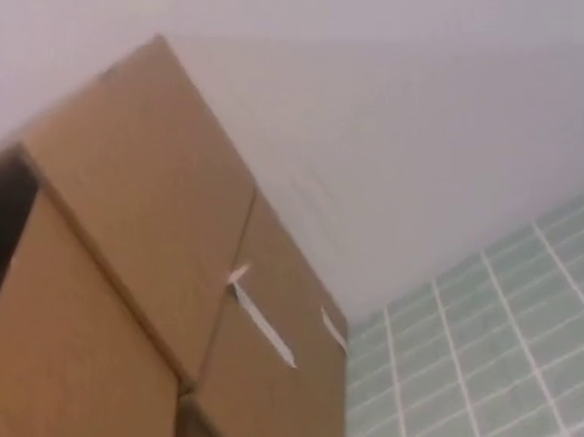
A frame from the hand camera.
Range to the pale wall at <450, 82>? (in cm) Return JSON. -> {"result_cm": 71.2}
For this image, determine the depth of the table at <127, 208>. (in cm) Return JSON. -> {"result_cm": null}
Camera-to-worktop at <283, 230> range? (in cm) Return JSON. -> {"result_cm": null}
